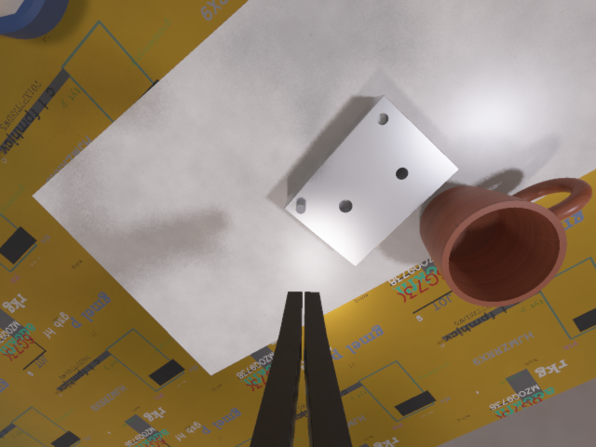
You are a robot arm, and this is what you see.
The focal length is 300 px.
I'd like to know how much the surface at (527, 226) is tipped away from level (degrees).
85

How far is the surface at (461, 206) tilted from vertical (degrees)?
4

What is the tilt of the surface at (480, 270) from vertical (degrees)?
5

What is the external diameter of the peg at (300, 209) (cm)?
0.7

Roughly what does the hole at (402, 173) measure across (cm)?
0.8

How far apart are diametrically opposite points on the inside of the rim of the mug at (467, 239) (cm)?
6.5

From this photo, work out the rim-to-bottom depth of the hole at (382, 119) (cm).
0.7

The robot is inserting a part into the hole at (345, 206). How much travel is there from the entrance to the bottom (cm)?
1.1

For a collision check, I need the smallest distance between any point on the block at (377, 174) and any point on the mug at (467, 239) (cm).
1.4

